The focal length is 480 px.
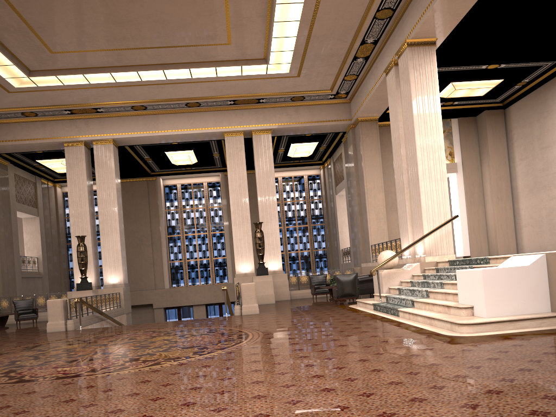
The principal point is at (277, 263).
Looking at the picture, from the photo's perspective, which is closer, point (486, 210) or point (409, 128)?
point (409, 128)

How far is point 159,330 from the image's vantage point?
10203 mm

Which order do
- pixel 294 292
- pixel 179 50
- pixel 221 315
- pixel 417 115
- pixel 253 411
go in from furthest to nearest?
pixel 221 315 → pixel 294 292 → pixel 179 50 → pixel 417 115 → pixel 253 411

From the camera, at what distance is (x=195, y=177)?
24.9m

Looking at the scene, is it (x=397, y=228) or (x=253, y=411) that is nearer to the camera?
(x=253, y=411)

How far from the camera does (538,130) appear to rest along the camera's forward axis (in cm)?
1589

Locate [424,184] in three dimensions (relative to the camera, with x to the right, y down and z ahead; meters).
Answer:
(3.52, -1.89, 11.52)

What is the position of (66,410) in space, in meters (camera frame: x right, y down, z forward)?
(-1.77, 1.23, 4.00)

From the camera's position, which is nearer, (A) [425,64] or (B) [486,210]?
(A) [425,64]

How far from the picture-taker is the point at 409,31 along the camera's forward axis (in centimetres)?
1153

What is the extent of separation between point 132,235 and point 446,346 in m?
20.8

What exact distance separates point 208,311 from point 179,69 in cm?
1299

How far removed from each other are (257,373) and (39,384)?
7.95ft

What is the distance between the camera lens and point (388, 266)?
11631mm

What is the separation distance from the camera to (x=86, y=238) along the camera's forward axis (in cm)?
1726

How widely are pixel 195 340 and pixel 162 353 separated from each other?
1.18 meters

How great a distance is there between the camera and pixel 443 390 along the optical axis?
11.9 ft

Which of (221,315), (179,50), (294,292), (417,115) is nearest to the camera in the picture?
(417,115)

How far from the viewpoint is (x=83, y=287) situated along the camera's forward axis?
15773 mm

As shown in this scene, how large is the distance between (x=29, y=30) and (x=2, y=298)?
9995mm

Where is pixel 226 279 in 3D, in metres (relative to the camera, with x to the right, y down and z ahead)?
(-2.67, 0.86, 24.87)

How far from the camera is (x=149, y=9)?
11264 mm

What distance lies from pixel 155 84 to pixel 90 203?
202 inches
